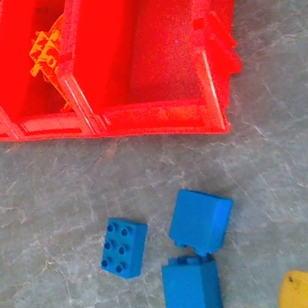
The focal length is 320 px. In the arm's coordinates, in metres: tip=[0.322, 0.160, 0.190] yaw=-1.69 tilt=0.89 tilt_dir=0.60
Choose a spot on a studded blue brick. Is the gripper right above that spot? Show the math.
Studded blue brick: at (124, 247)
Going straight down, the gripper lands at: (273, 248)
Offset right in the image ≈ -0.114 m
Offset up in the image ≈ -0.003 m
Image right, in the arm's axes = (cos(yaw), sin(yaw)) = (cos(-1.69), sin(-1.69)) = (-0.119, -0.993)
Image up, in the arm's axes = (-sin(yaw), cos(yaw)) = (0.993, -0.119)
Move = offset right · image right + offset up · image up = -0.114 · (-0.119, -0.993) + (-0.003) · (0.993, -0.119) = (0.011, 0.114) m
New position = tip + move = (0.322, 0.160) + (0.011, 0.114) = (0.333, 0.274) m
Distance to move = √(0.011² + 0.114²) = 0.115 m
Lined up (within 0.02 m)? 0.115 ≥ 0.02, so no
